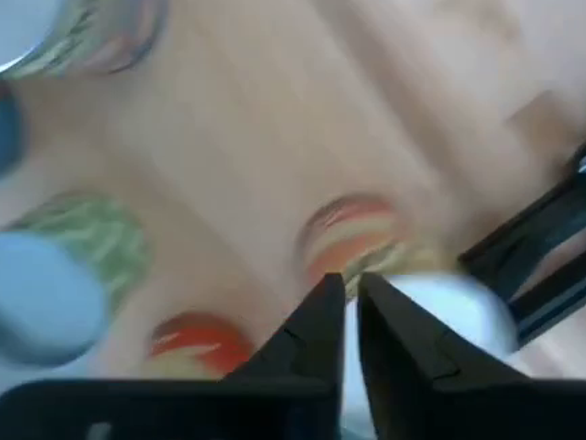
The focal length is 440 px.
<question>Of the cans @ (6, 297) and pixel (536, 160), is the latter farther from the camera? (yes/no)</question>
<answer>yes</answer>
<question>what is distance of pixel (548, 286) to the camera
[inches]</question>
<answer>11.2in</answer>
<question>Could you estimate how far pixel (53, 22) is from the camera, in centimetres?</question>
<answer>10.9cm</answer>
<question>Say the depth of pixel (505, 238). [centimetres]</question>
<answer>27.5cm</answer>
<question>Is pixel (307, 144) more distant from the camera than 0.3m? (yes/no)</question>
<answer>no</answer>
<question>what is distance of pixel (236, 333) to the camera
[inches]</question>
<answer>9.6in</answer>
